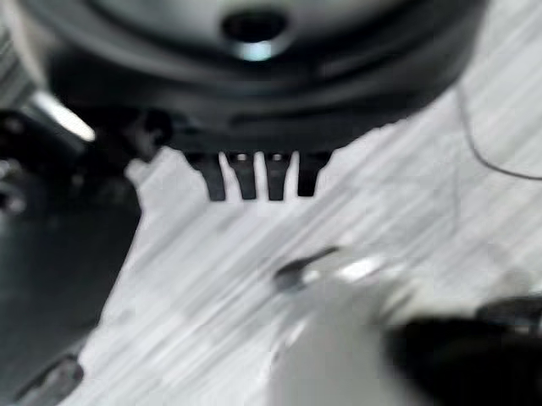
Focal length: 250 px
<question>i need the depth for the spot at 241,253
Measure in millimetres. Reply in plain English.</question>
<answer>It's about 619 mm away.</answer>
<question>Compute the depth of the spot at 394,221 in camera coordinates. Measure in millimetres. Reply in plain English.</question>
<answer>Depth: 575 mm.</answer>
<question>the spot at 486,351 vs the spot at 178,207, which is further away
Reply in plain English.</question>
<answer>Probably the spot at 178,207.</answer>
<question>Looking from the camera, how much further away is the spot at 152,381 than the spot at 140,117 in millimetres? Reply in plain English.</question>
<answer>Roughly 637 mm.</answer>
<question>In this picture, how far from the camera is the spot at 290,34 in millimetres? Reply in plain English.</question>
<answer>The depth is 44 mm.</answer>
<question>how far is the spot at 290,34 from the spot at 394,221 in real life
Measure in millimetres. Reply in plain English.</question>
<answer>Just about 600 mm.</answer>
